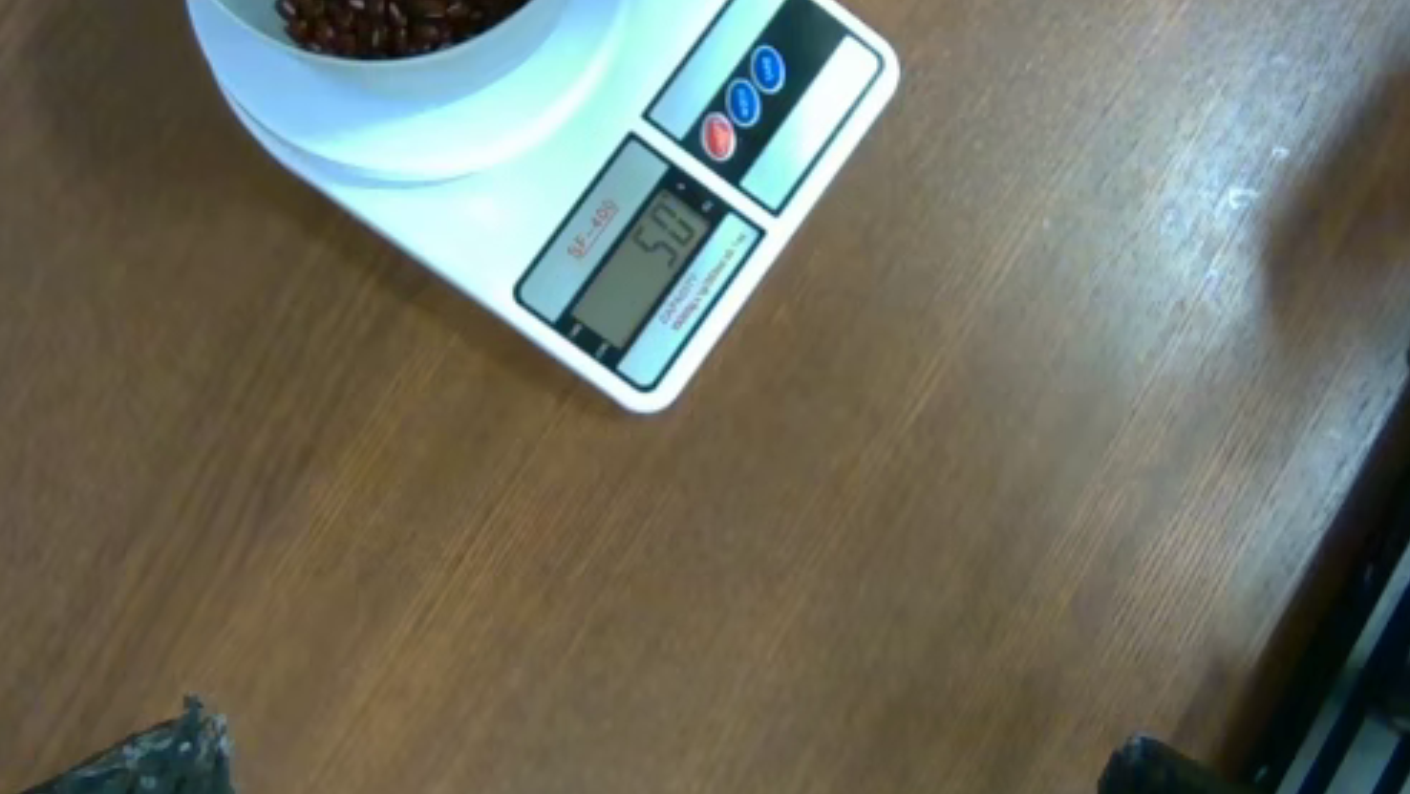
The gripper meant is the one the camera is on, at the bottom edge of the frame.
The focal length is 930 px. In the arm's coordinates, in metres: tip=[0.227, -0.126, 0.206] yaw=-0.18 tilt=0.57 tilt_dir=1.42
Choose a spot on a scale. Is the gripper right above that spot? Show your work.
Scale: at (603, 187)
Spot straight below the gripper: (687, 630)
Offset right in the picture: about -0.028 m
Offset up in the picture: about 0.143 m
Picture right, in the arm's axes = (cos(yaw), sin(yaw)) = (cos(-0.18), sin(-0.18)) = (0.984, -0.179)
Picture up, in the arm's axes = (-sin(yaw), cos(yaw)) = (0.179, 0.984)
Move = offset right * picture right + offset up * picture up = -0.028 * (0.984, -0.179) + 0.143 * (0.179, 0.984) = (-0.002, 0.146) m
New position = tip + move = (0.227, -0.126) + (-0.002, 0.146) = (0.225, 0.020) m
Distance to move = sqrt((-0.002)^2 + 0.146^2) = 0.146 m
Lined up (within 0.02 m)? 0.146 >= 0.02, so no
